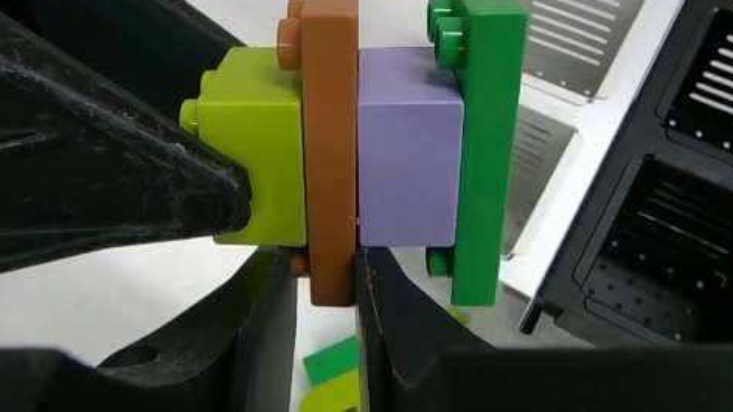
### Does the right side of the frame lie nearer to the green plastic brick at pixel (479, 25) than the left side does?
yes

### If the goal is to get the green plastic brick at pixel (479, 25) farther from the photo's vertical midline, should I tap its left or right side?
left

